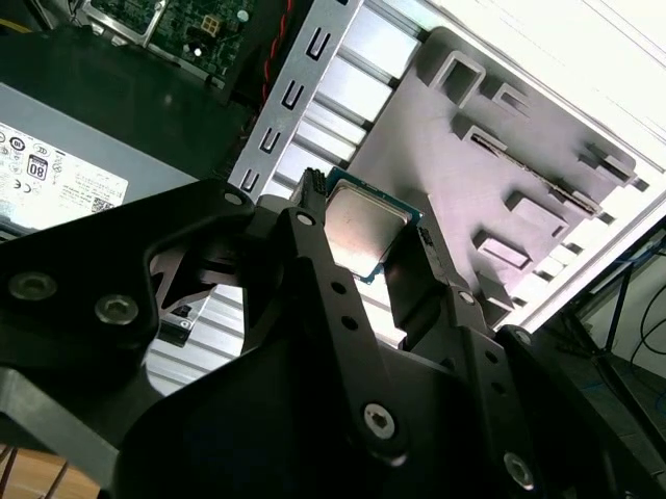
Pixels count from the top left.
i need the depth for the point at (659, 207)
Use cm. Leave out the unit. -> 38.5
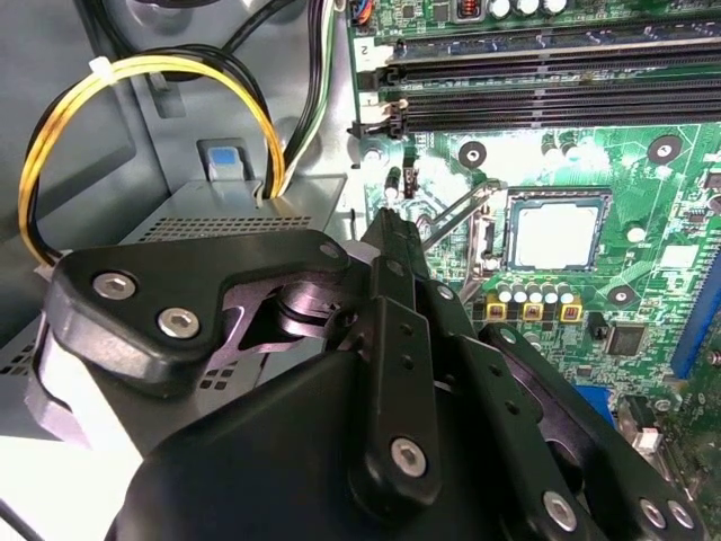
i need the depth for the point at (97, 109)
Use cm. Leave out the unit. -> 18.8
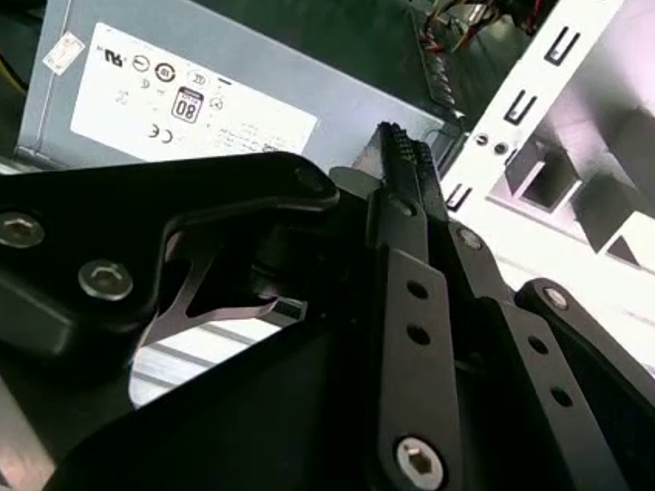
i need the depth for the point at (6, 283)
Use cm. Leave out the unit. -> 7.1
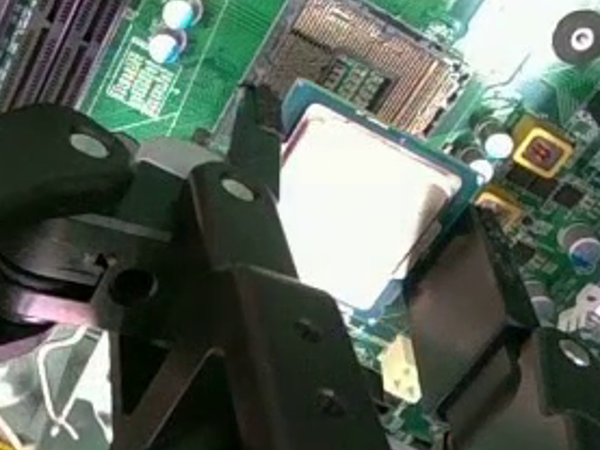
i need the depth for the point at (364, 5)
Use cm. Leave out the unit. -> 17.9
